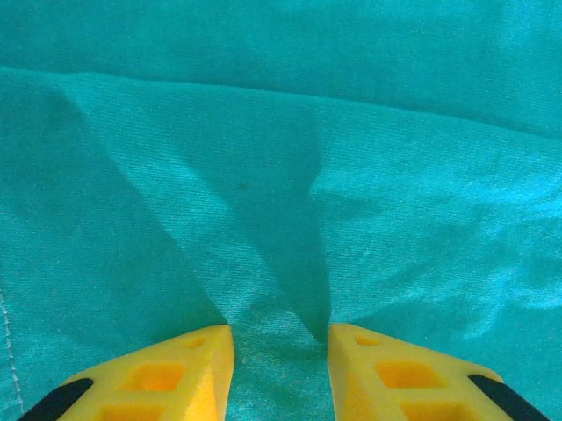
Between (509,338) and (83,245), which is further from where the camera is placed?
(509,338)

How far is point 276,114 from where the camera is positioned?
3.06 inches

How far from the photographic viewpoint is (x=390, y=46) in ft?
0.258

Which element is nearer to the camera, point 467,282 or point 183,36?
point 183,36

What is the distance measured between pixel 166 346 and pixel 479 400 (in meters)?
0.061

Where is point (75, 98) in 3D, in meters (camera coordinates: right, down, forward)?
(-0.042, -0.024, 0.072)

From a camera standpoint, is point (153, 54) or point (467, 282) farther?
point (467, 282)

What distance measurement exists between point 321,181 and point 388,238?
0.079 feet

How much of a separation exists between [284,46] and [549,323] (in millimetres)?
112

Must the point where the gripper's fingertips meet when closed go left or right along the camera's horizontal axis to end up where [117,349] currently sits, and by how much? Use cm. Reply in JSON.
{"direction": "left", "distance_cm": 4.2}

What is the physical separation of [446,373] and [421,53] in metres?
0.069

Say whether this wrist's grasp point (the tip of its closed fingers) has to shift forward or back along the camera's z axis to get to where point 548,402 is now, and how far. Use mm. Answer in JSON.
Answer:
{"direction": "forward", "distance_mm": 22}

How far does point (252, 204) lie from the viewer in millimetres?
82

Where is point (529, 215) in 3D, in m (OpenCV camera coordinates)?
(0.070, 0.001, 0.094)

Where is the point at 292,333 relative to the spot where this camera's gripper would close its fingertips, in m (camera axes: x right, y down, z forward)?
(0.004, -0.001, 0.003)

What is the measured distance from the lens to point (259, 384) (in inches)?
3.90

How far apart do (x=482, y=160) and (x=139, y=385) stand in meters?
0.095

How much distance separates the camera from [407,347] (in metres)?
0.074

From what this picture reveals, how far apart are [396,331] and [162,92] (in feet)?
0.287

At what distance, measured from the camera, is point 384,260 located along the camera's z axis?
91 millimetres

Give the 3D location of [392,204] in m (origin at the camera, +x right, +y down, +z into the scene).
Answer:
(0.029, -0.002, 0.086)

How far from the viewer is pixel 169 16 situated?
70mm

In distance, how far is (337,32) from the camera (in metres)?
0.076

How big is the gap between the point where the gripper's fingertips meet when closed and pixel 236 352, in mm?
12

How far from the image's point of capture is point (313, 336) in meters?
0.097
